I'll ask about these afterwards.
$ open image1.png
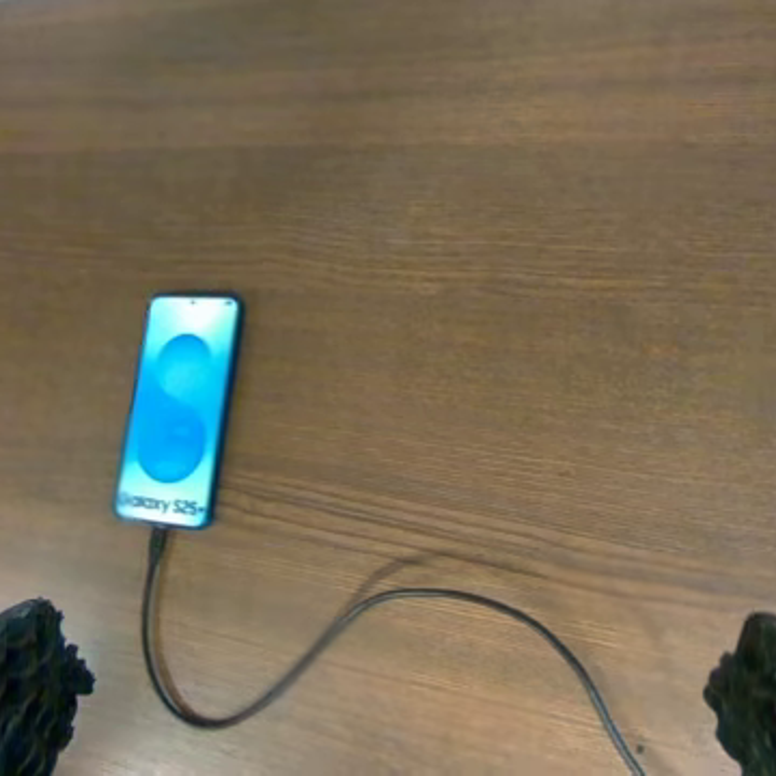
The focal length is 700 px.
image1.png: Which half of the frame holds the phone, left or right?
Left.
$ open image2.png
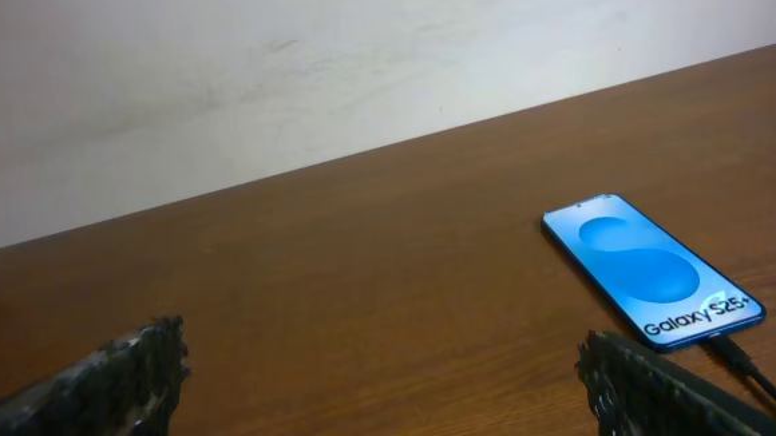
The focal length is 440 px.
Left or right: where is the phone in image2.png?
Right.
